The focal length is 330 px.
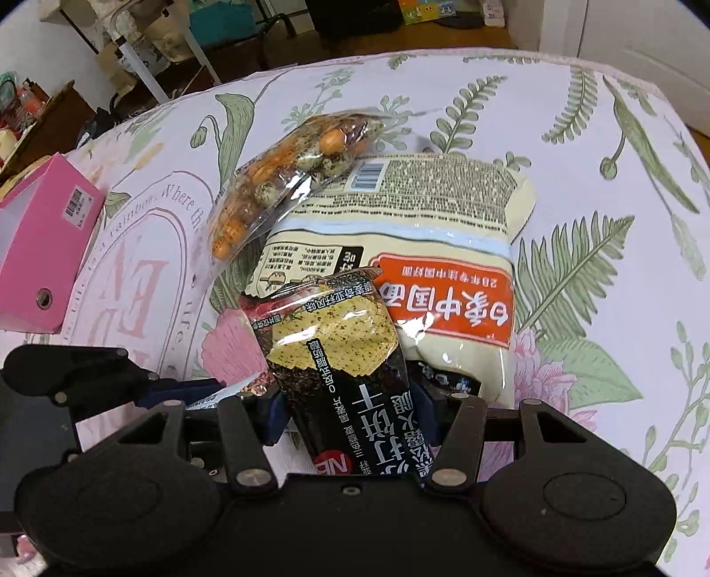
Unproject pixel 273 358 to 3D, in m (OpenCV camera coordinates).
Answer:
(-0.028, 0.019, 0.118)

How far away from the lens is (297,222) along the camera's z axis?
7.43 inches

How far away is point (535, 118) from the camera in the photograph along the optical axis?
21.6cm

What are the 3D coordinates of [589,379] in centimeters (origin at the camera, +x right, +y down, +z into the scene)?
(13.7, 4.1, 15.1)

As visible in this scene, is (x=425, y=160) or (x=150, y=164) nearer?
(x=425, y=160)

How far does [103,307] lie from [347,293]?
0.966ft

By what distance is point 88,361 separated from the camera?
143 mm

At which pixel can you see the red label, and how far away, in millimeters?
(444,266), 152 millimeters

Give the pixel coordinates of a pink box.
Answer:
(40, 249)

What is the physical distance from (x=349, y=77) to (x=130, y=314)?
0.325m

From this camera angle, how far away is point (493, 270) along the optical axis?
14.7 cm

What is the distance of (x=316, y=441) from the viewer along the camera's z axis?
12.0 centimetres

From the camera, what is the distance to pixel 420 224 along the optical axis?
0.164 m

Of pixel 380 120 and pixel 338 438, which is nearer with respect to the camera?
pixel 338 438

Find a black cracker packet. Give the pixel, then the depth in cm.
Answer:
[337,351], 11.9 cm

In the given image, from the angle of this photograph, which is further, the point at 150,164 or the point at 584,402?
the point at 150,164

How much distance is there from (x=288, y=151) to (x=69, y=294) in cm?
34.0

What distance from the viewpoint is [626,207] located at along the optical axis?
17.2cm

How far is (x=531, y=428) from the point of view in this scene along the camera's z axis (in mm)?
70

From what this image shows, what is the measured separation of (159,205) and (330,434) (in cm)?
30.2
